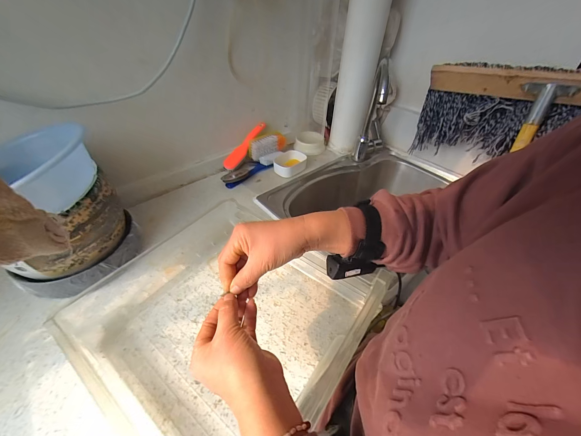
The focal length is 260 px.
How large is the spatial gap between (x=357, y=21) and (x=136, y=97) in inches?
22.05

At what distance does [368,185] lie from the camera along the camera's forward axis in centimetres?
91.5

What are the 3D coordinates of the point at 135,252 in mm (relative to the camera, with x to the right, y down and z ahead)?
(-323, 71, 533)

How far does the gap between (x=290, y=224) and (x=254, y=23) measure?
0.575 metres

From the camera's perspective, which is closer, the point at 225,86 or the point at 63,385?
the point at 63,385

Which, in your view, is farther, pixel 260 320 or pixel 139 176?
pixel 139 176

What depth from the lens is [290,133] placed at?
89.7 centimetres

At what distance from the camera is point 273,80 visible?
0.753m

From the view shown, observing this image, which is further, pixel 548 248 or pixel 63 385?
pixel 63 385

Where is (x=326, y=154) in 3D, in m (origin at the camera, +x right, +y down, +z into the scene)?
(0.125, -0.216, 0.879)

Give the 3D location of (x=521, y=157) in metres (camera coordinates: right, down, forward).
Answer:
(0.214, -0.056, 0.236)

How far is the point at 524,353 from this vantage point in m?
0.159

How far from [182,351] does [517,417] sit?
0.420 m

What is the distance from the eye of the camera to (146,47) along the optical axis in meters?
0.520

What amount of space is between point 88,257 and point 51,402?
0.216 m

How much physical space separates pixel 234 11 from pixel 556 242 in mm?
700

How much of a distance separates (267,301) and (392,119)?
0.737 meters

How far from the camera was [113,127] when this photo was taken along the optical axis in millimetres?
567

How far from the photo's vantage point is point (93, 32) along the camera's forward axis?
46.1cm

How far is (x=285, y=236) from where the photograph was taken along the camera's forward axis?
30.0cm

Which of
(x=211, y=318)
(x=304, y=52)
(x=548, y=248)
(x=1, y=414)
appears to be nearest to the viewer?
(x=548, y=248)

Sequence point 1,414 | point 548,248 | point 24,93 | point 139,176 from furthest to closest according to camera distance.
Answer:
point 139,176
point 24,93
point 1,414
point 548,248

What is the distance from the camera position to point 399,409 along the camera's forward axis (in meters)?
0.208
